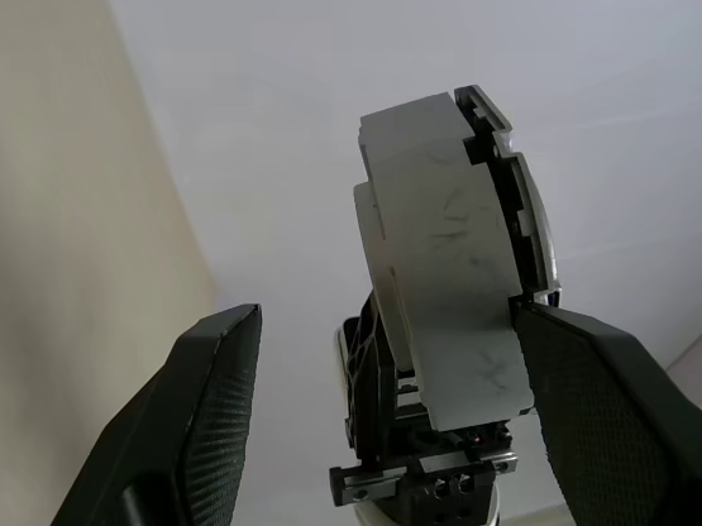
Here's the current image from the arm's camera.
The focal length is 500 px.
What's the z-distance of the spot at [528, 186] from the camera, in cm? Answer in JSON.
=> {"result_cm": 10.7}
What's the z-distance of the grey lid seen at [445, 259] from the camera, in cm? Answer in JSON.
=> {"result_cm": 10.3}
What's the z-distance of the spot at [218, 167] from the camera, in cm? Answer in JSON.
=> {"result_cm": 67.5}
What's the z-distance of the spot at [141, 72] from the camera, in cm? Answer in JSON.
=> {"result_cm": 57.5}
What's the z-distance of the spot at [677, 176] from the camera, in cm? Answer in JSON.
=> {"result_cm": 84.3}
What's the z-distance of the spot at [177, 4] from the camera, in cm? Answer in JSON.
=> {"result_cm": 54.6}
